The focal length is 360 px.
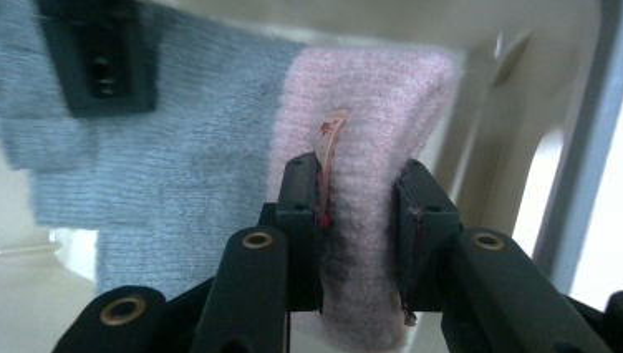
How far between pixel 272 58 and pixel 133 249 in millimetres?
87

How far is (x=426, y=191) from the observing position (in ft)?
0.272

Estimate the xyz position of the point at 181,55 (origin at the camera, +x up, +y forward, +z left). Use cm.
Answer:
(4.3, 12.8, 4.6)

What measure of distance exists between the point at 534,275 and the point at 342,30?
15.7cm

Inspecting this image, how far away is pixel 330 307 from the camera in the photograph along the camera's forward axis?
0.309 feet

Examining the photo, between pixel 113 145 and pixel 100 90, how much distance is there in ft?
0.128

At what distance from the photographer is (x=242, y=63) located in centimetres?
13.7

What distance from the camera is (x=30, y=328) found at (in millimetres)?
165

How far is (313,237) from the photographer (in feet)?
0.251

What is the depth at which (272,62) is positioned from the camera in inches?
5.55

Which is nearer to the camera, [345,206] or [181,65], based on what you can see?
[345,206]

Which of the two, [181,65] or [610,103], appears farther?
[181,65]

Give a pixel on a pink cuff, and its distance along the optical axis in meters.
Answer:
[365, 140], 0.095 meters

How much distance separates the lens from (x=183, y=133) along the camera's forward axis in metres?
0.132

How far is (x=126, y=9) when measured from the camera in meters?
0.092

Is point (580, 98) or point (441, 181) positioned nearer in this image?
point (580, 98)

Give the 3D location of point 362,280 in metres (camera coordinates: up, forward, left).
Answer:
(-0.026, 0.091, -0.013)

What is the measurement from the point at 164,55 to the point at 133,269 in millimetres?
76
